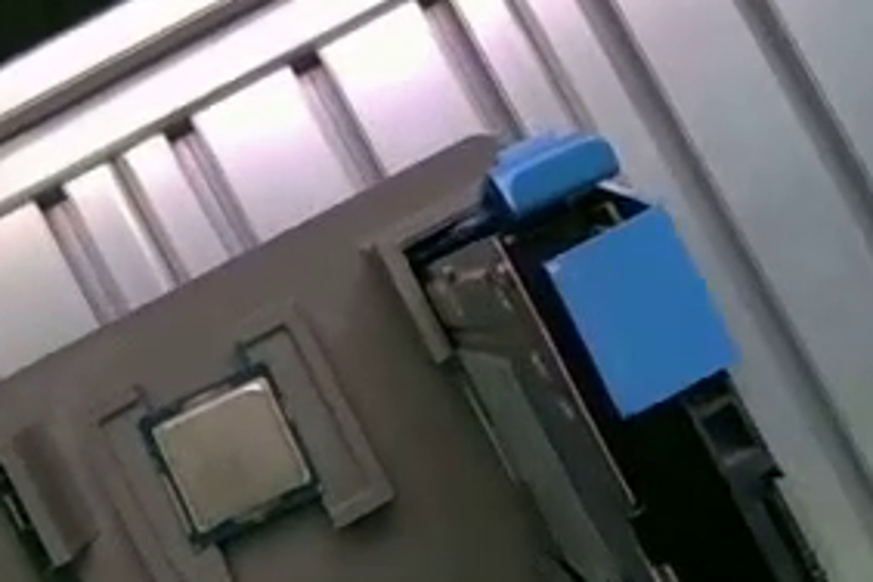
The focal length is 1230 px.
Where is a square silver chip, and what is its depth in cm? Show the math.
Location: (230, 453)
Endpoints: (172, 481), (292, 430)
Apparent span = √((292 - 172)² + (481 - 430)²) = 130 px
Actual span ≈ 3.3 cm
Distance from the camera = focal length · actual span / apparent span = 1230 · 3.3 / 130 = 31.2 cm
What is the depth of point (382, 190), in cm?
33.0
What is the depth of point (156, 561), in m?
0.312
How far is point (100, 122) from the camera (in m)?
0.336
